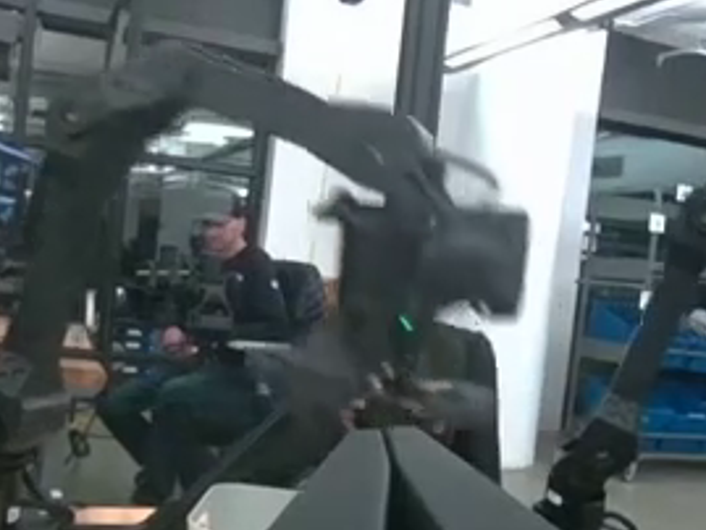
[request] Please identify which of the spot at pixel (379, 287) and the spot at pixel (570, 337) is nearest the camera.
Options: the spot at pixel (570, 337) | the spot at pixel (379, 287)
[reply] the spot at pixel (379, 287)
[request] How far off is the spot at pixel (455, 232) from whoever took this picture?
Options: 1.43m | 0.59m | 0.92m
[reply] 0.59m
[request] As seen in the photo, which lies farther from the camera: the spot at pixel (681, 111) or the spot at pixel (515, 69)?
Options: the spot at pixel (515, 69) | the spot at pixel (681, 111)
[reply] the spot at pixel (681, 111)
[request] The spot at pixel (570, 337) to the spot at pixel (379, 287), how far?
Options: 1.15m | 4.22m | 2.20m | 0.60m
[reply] 4.22m
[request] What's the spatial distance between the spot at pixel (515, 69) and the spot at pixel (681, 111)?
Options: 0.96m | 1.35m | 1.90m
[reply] 1.35m
